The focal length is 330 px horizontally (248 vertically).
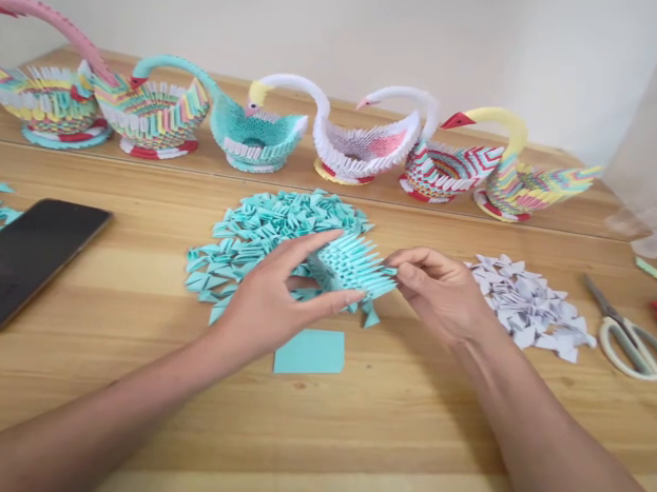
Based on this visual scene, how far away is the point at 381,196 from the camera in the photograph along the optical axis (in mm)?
517

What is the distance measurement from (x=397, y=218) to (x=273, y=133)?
9.97 inches

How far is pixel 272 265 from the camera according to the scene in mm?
261

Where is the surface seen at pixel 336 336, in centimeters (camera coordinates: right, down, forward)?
(0.9, 11.5, 35.4)

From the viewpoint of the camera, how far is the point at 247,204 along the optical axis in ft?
1.36

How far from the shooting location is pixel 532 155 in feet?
2.61

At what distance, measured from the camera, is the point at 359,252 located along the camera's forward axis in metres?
0.27

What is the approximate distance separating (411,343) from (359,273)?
6.21 inches

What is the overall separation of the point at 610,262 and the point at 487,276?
10.44 inches

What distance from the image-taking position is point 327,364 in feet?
1.10

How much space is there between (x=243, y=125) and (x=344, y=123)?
0.24 m

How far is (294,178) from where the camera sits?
0.49m

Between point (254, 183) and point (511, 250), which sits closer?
point (254, 183)

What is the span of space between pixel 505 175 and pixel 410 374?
1.213 feet

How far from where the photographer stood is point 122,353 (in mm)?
302

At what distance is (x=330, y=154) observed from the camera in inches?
16.84

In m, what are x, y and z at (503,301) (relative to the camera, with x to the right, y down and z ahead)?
(0.215, 0.085, 0.426)

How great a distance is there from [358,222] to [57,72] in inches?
18.12

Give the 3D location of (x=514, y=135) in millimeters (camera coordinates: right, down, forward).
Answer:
(257, -201, 425)
